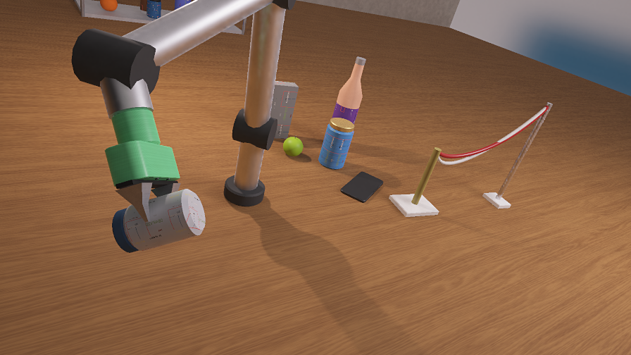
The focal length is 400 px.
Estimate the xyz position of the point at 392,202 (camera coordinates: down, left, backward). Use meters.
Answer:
(0.070, -0.217, -1.135)

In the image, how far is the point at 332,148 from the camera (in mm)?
1186

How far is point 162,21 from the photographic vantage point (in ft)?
1.852

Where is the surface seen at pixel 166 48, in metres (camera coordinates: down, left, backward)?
(-0.179, 0.207, -0.562)

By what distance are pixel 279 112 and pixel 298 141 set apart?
0.419ft

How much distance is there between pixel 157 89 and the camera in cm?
143.2

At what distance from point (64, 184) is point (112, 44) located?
1.605ft

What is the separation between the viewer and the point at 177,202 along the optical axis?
0.509 metres

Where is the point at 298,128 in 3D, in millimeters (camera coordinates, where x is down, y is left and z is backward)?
(-173, 61, -1429)

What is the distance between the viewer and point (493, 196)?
129.4 cm

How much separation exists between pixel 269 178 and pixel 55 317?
0.591 m

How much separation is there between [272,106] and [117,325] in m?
0.790

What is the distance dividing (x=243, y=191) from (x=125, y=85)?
1.510 feet

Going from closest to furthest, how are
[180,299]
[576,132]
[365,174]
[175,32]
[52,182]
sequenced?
[175,32] < [180,299] < [52,182] < [365,174] < [576,132]

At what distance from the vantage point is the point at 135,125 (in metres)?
0.519

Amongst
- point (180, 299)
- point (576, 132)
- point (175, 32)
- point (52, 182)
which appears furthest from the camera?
point (576, 132)

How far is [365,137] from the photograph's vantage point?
1.506 metres

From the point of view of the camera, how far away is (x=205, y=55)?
1911mm

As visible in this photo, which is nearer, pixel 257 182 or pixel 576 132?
pixel 257 182

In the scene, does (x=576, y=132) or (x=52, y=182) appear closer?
(x=52, y=182)

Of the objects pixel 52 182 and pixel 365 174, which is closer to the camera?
pixel 52 182

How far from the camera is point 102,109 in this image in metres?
1.204

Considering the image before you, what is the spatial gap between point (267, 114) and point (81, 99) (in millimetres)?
716
